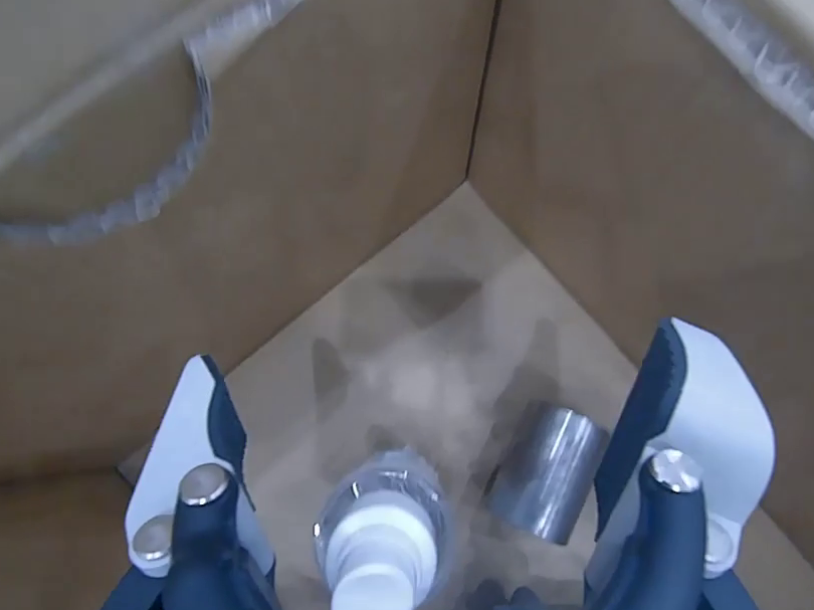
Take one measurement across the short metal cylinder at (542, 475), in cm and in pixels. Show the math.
True span ~ 5.1 cm
Endpoints: (520, 529), (571, 408)
Apparent span = sqrt((571 - 520)**2 + (529 - 408)**2) = 131 px
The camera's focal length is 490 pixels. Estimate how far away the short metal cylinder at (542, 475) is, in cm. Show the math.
Depth = focal length * true span / apparent span = 490 * 5.1 / 131 = 19.1 cm
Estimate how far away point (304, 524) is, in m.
0.21
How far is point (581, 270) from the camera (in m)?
0.22
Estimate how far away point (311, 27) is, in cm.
10.3
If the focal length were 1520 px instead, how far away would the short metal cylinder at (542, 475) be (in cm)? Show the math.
Depth = focal length * true span / apparent span = 1520 * 5.1 / 131 = 59.2 cm
